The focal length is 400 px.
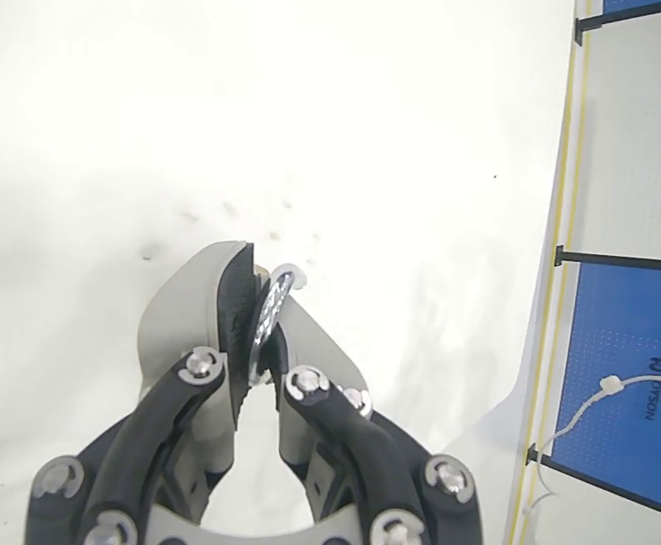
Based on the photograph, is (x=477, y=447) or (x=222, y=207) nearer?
(x=222, y=207)

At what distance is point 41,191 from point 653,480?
3545mm

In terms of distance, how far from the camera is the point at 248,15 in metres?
0.17

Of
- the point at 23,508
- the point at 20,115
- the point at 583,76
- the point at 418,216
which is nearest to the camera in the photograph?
the point at 20,115

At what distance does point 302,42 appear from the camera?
197 mm

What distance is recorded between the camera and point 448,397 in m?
0.42

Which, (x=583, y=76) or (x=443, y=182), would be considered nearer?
(x=443, y=182)

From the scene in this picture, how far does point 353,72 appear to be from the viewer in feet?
0.74

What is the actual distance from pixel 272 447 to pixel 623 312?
308.7cm

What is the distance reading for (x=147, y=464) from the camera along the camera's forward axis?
6.6 cm

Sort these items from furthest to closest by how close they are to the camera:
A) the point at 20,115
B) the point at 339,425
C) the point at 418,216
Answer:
the point at 418,216, the point at 20,115, the point at 339,425

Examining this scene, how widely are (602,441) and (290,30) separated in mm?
3418

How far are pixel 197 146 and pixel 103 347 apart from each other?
0.09m

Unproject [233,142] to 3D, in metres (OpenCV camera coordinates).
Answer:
(-0.043, -0.059, 0.176)

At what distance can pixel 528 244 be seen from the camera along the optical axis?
1.657ft

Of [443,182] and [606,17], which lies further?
[606,17]

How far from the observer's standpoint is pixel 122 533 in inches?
2.41

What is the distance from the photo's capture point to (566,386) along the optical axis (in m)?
2.94

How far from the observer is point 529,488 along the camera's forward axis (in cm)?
317.3

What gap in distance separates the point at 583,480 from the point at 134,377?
141.51 inches

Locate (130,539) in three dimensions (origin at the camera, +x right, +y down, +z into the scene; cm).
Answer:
(-3.3, 4.6, 6.1)

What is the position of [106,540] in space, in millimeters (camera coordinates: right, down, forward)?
(-38, 46, 60)

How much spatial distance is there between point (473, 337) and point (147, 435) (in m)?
0.41
